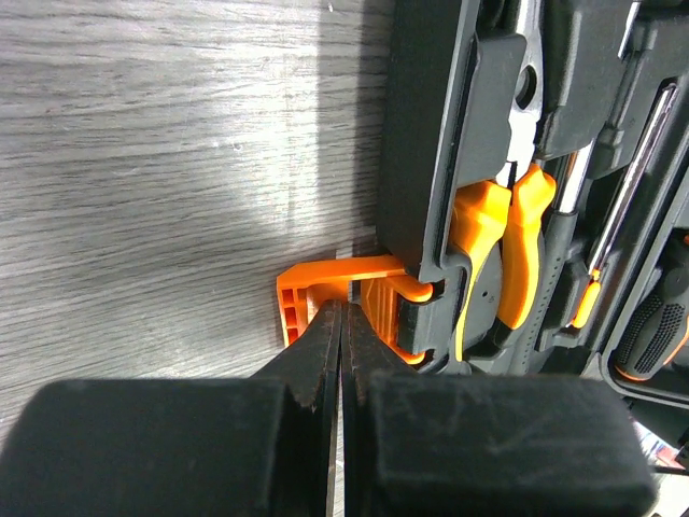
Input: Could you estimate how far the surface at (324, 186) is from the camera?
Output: By my estimate, the surface at (324, 186) is 13.0 cm from the camera.
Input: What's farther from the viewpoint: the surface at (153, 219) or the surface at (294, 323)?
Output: Out of the surface at (153, 219) and the surface at (294, 323), the one further from the camera is the surface at (294, 323).
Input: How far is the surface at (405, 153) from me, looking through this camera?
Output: Seen from the camera, the surface at (405, 153) lies at a depth of 12.1 cm.
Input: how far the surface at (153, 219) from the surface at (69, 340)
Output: Measured point to point, the surface at (153, 219) and the surface at (69, 340) are 4.0 cm apart.
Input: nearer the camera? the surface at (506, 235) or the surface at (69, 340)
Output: The surface at (506, 235) and the surface at (69, 340) differ in depth, and the closer of them is the surface at (69, 340).
